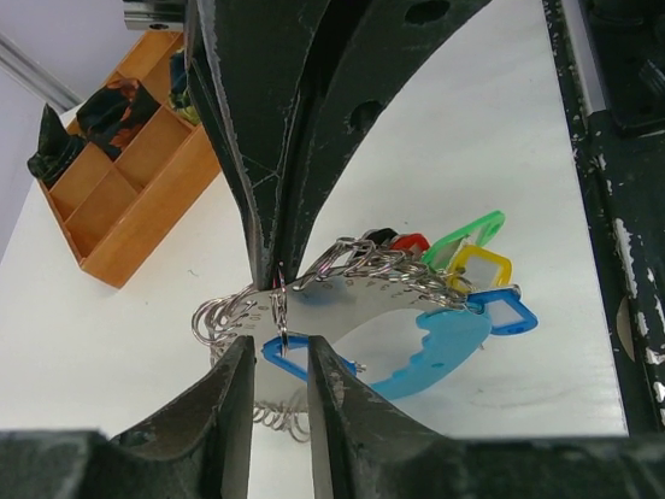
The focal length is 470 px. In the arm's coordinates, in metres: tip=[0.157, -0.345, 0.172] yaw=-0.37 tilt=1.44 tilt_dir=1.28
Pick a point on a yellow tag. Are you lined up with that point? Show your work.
Yellow tag: at (476, 262)
Where the gripper would land if it went straight down: (433, 438)
Gap right in the image ≈ 0.056 m
Gap up in the image ≈ 0.046 m
Image right, in the arm's axes = (cos(yaw), sin(yaw)) = (cos(-0.37), sin(-0.37)) = (0.932, -0.362)
Image up, in the arm's axes = (-sin(yaw), cos(yaw)) = (0.362, 0.932)
Move = gap right × image right + gap up × image up = 0.056 × (0.932, -0.362) + 0.046 × (0.362, 0.932) = (0.069, 0.023) m
Target = tip + move = (0.157, -0.345) + (0.069, 0.023) = (0.226, -0.322) m
Distance to move = √(0.069² + 0.023²) = 0.073 m
Lined up (within 0.02 m)? 0.073 ≥ 0.02, so no
